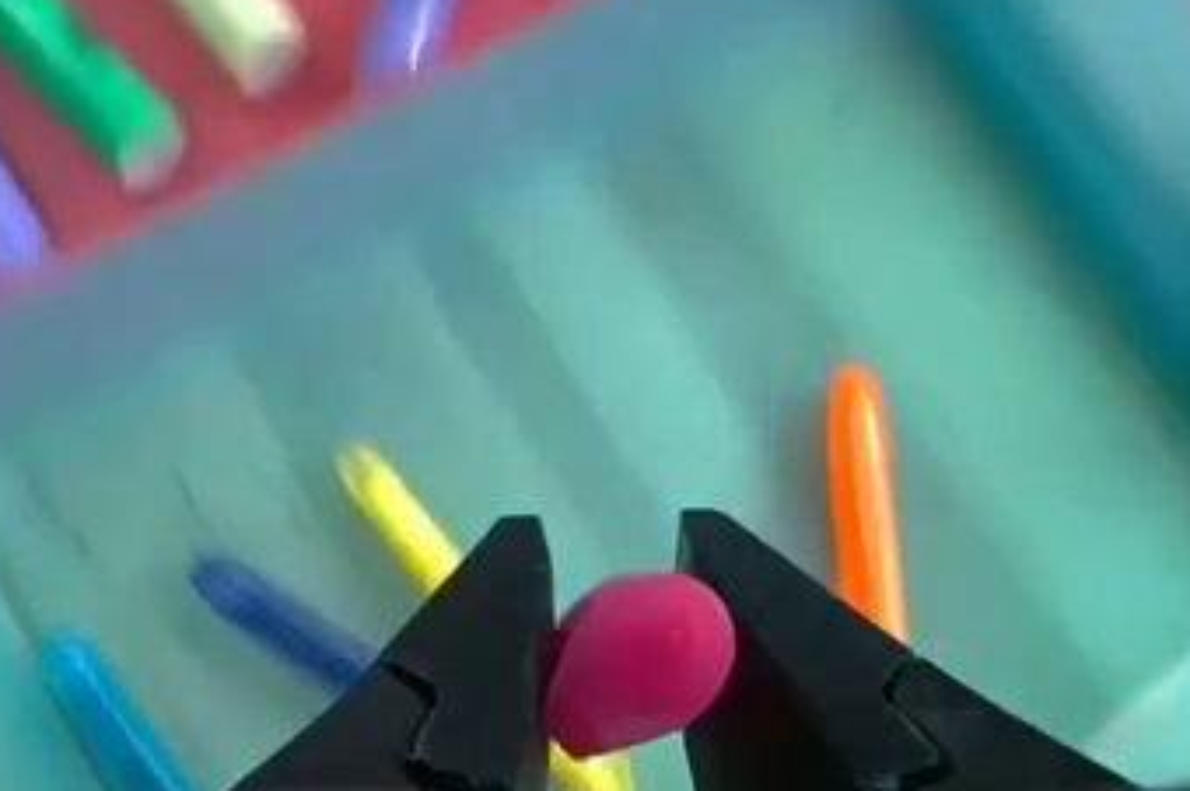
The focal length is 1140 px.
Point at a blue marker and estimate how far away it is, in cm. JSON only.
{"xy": [127, 754], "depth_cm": 21.0}
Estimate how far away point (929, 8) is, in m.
0.27
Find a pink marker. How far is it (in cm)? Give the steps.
Location: (642, 649)
Edges: (607, 581), (659, 737)
Size in the image = √((659 - 607)² + (737 - 581)²) = 164 px
Real size ≈ 1.2 cm
Distance from the camera = focal length × real size / size in the image = 1140 × 1.2 / 164 = 8.3 cm
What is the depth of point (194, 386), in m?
0.23
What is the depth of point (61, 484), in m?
0.22
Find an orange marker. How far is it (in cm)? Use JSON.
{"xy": [859, 432], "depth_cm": 24.0}
